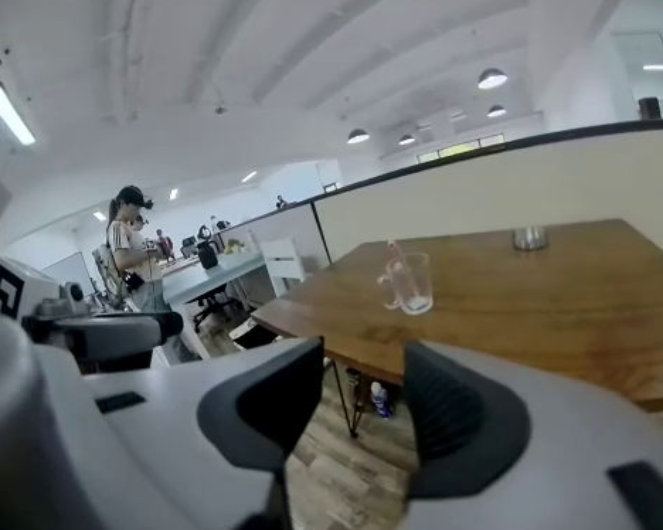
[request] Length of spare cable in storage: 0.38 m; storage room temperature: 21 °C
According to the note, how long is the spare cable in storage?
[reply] 0.38 m
[request] How far is the metal dish at (529, 240) from the cup at (415, 282) in meters? Answer in JSON.
[reply] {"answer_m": 0.38}
[request] Work out how far point (252, 285) is from the camera's viewpoint. Report lengths in meters. Answer in JSON.
[reply] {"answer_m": 2.37}
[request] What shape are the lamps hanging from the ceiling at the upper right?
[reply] The hanging lamps are dome-shaped.
[request] I want to know how far the metal dish at (529, 240) is from the camera. Report lengths in meters. Answer in JSON.
[reply] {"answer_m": 0.42}
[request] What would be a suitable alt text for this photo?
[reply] A gripper's view of a clear glass mug on a wooden table in a bright office, with a person standing in the background.
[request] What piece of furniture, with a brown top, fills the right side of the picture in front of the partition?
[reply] A wooden table
